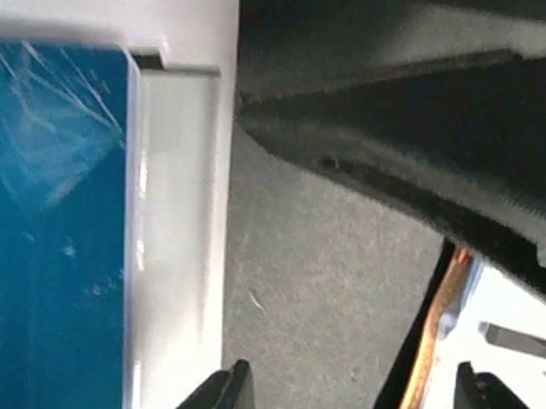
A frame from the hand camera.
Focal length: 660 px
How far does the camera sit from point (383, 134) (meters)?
That's 0.083 m.

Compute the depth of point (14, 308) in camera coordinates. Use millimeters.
I'd say 117 mm.

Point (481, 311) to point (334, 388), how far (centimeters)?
About 4.4 cm, straight-line.

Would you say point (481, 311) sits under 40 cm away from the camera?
Yes.

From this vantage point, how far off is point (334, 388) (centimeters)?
Around 17.4 cm.

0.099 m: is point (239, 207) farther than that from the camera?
Yes.

